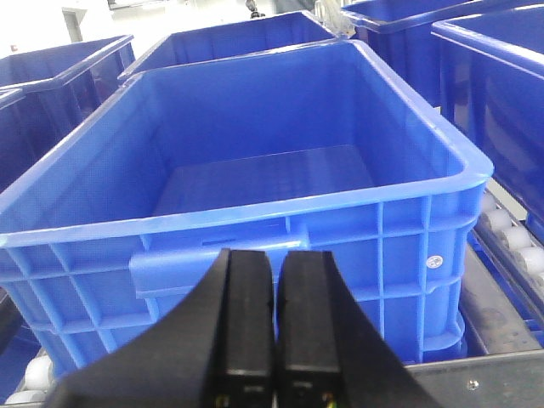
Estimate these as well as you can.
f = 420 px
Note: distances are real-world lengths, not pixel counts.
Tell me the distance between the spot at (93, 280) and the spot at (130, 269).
roughly 4 cm

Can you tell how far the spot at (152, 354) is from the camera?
roughly 7 cm

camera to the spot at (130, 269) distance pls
roughly 25 cm

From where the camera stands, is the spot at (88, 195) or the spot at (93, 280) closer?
the spot at (93, 280)

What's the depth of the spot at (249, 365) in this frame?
roughly 8 cm

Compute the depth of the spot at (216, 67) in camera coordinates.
roughly 60 cm

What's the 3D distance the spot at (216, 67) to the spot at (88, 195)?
roughly 29 cm

